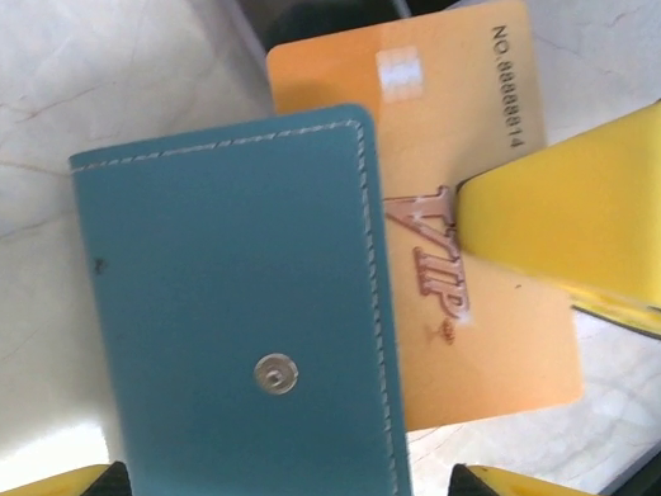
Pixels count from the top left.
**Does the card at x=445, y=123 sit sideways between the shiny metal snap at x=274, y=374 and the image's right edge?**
yes

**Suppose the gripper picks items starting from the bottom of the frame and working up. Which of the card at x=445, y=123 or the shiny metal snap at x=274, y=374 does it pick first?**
the shiny metal snap

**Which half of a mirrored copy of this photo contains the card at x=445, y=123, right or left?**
left

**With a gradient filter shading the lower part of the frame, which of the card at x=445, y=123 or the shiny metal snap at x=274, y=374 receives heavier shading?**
the shiny metal snap

